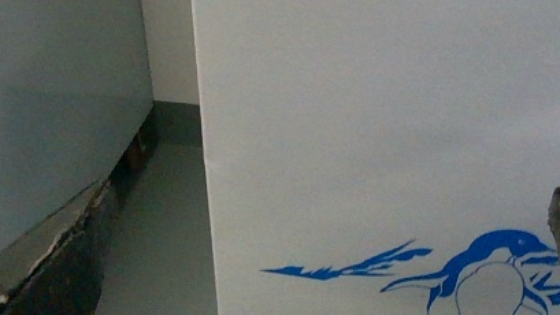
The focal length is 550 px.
1. which way to nudge the arm for the blue penguin art at pixel (482, 293), left or right
right
2. How far away along the pointing direction is the blue penguin art at pixel (482, 293) from the gripper fingertips?
0.173 meters
